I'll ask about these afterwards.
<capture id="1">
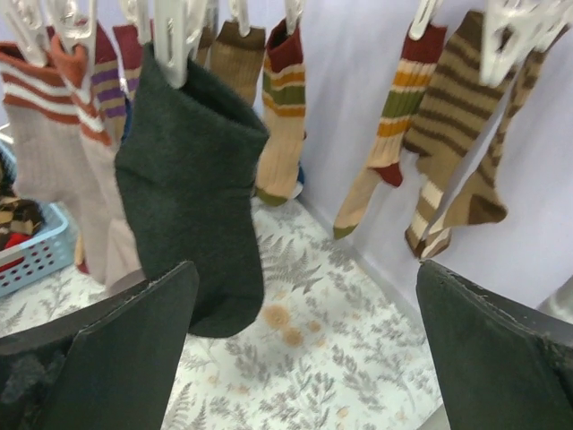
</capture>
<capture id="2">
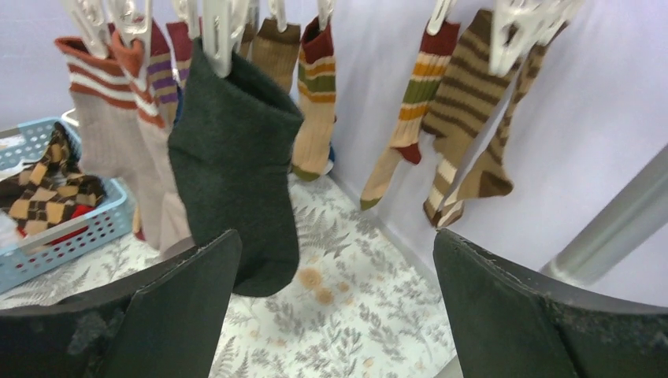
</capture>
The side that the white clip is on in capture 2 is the left.
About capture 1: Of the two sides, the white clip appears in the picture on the left.
